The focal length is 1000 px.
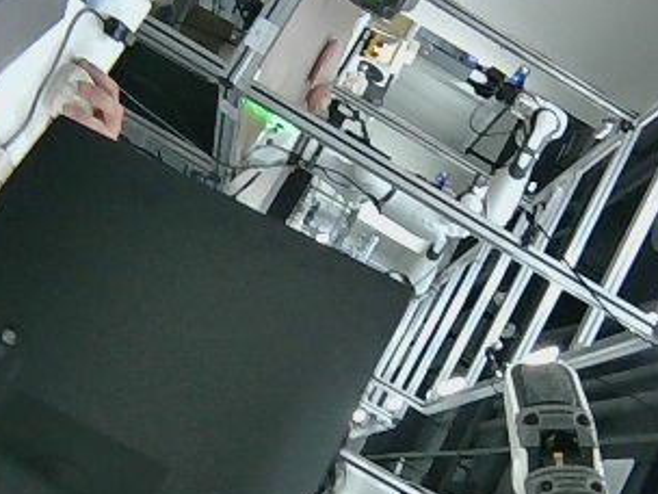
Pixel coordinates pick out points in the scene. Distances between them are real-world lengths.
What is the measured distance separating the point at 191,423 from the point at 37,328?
134 millimetres

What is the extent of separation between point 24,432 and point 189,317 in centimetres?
14.0

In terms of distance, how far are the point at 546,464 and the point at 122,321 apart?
22.16 inches

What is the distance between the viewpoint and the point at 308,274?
76.4cm

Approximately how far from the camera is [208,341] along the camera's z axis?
734 millimetres

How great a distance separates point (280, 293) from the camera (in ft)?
2.476

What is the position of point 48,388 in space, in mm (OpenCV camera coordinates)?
(-199, 101, 714)

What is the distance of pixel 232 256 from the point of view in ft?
2.506

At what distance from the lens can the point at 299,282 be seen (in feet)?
2.495

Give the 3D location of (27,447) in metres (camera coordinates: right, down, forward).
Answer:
(-0.210, 0.139, 0.696)

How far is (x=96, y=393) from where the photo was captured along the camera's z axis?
715mm

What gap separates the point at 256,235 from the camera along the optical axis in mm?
773

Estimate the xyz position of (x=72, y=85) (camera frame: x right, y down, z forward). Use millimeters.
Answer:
(-282, -177, 1124)

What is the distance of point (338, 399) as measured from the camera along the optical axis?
2.392ft

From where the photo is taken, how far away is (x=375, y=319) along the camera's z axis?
759 millimetres
